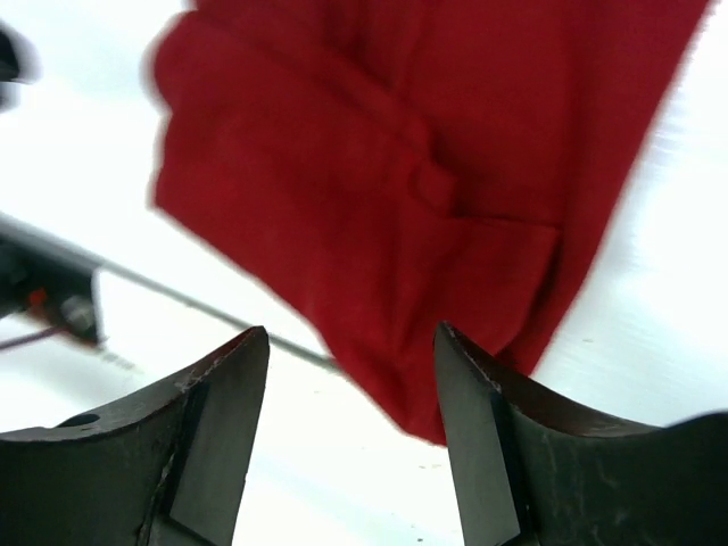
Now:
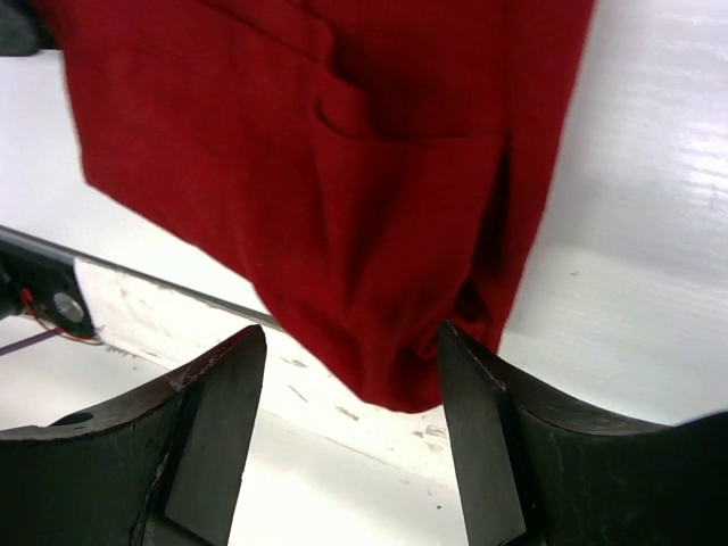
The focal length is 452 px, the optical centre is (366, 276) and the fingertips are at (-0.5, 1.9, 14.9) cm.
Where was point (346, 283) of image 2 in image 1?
[405, 332]
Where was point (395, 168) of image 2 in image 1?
[466, 241]
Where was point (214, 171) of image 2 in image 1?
[299, 222]
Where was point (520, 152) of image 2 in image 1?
[573, 245]
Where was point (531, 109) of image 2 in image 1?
[587, 214]
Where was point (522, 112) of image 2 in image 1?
[580, 214]
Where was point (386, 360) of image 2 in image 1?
[435, 400]
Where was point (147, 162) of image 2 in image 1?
[233, 202]
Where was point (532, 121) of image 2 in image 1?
[587, 222]
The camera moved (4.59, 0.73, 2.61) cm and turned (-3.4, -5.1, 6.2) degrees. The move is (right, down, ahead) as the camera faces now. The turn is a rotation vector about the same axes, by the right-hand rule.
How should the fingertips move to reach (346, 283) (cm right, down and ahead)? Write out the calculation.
Match in image 1: (405, 332)
Lens distortion: small
With the camera's turn undone = (405, 332) rotated by (3.4, 5.1, -6.2) degrees = (450, 299)
Disparity in x = 450 - 346 = 104 px
Pixels from centre = 450 - 366 = 84 px
Depth = (focal length * move right - pixels from centre * move ahead) / disparity = (452 * 4.59 - 84 * 2.61) / 104 = (2074.68 - 219.24) / 104 = 1855.44 / 104 = 17.8 cm
Right of the camera = (x - centre x) * depth / focal length = (346 - 366) * 17.8 / 452 = -0.8 cm
Down from the camera = (y - centre y) * depth / focal length = (283 - 276) * 17.8 / 452 = 0.3 cm
Offset = (right, down, depth) - fingertips = (-0.8, 0.3, 17.8) - (-0.5, 1.9, 14.9) = (-0.3, -1.6, 2.9) cm
If I closed now, would that point be between the fingertips? no
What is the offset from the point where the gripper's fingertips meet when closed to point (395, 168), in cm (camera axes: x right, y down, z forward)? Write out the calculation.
Match in image 1: (466, 241)
Lens distortion: small
With the camera's turn undone = (466, 241) rotated by (3.4, 5.1, -6.2) degrees = (504, 200)
Disparity in x = 504 - 395 = 109 px
Pixels from centre = 504 - 366 = 138 px
Depth = (focal length * move right - pixels from centre * move ahead) / disparity = (452 * 4.59 - 138 * 2.61) / 109 = (2074.68 - 360.18) / 109 = 1714.5 / 109 = 15.7 cm
Right of the camera = (x - centre x) * depth / focal length = (395 - 366) * 15.7 / 452 = 1.0 cm
Down from the camera = (y - centre y) * depth / focal length = (168 - 276) * 15.7 / 452 = -3.8 cm
Offset = (right, down, depth) - fingertips = (1.0, -3.8, 15.7) - (-0.5, 1.9, 14.9) = (1.5, -5.7, 0.8) cm
If I closed now, would that point be between the fingertips? no
